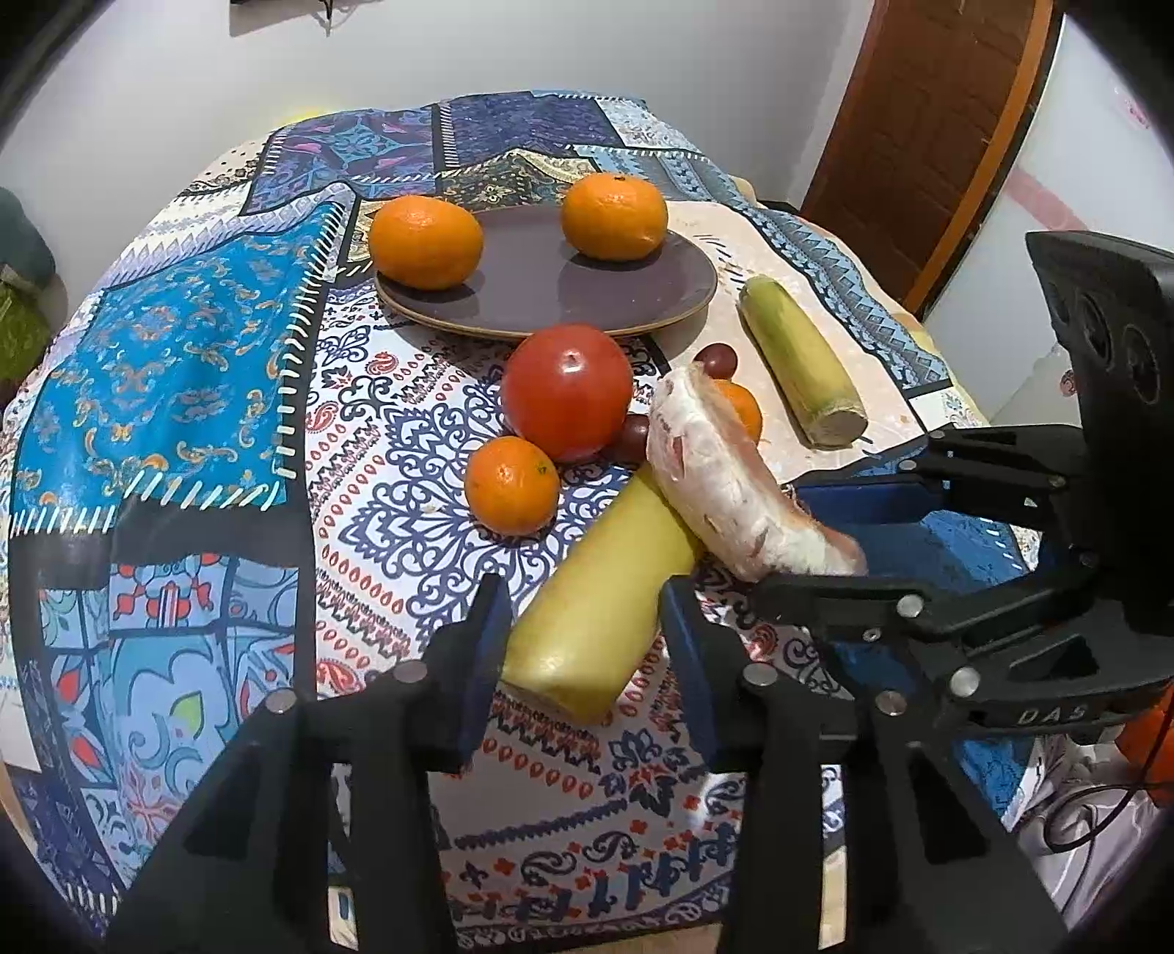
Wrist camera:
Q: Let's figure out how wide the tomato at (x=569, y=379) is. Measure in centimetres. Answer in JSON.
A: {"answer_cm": 4.5}
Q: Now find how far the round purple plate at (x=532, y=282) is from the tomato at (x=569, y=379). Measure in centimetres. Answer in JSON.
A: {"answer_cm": 12.4}
